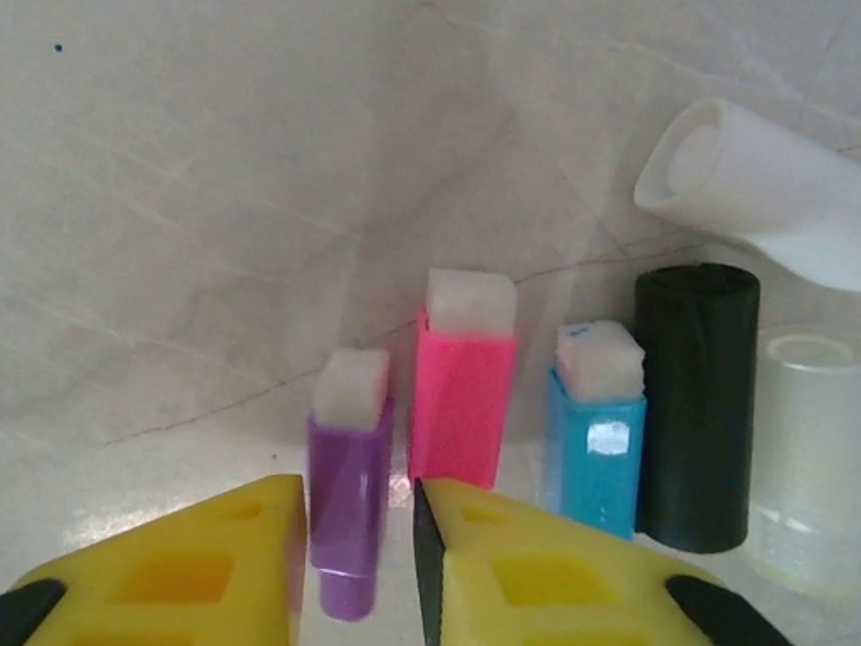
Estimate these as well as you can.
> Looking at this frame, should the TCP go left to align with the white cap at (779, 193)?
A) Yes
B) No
B) No
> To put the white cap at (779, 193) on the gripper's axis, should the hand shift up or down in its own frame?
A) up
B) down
A) up
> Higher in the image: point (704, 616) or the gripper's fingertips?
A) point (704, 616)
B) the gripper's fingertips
B) the gripper's fingertips
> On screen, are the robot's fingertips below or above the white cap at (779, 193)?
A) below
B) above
A) below
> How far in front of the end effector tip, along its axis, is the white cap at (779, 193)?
0.5cm
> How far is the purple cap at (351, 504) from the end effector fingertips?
0.2cm
